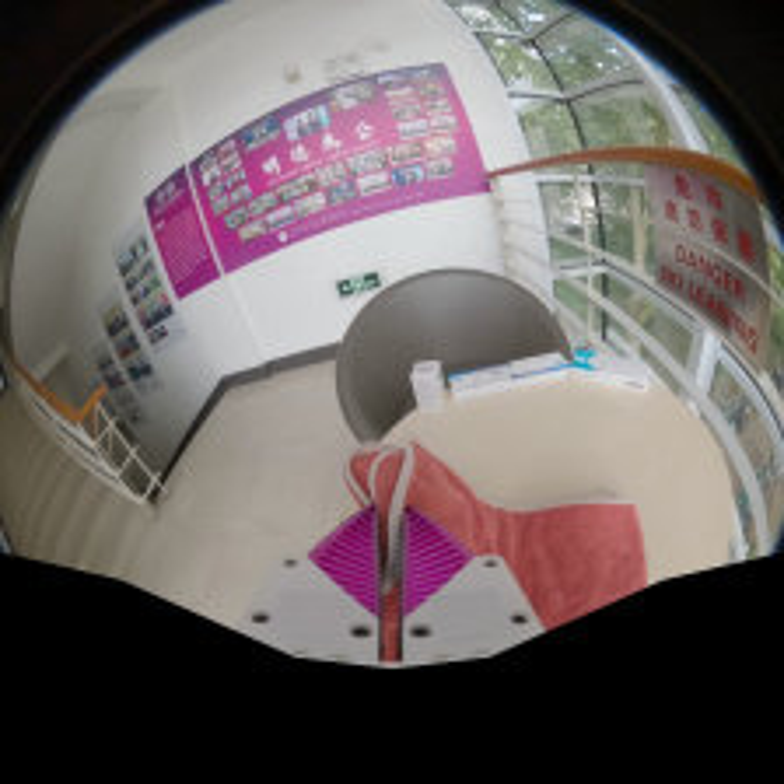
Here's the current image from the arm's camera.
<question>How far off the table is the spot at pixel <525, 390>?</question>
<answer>It's 0 millimeters up.</answer>
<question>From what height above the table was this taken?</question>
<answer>The camera is at 332 millimeters.</answer>
